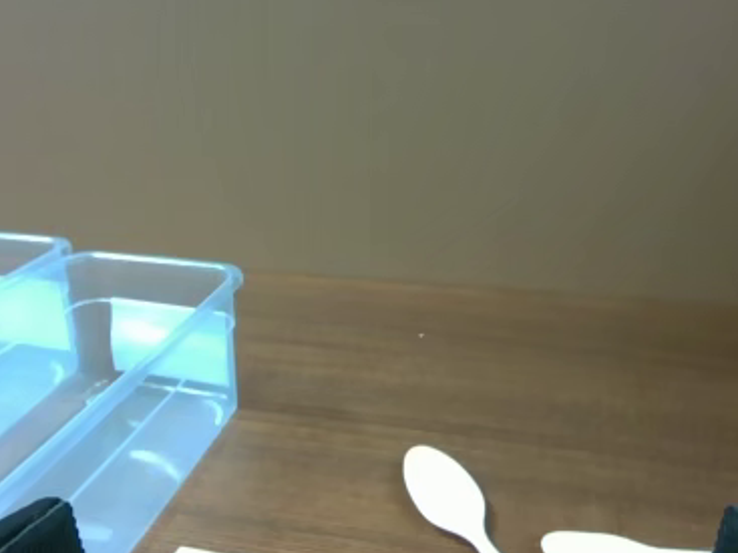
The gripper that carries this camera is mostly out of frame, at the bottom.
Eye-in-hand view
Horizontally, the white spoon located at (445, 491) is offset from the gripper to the right.
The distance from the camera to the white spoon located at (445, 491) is 36.6 cm.
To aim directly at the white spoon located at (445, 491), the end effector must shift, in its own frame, down.
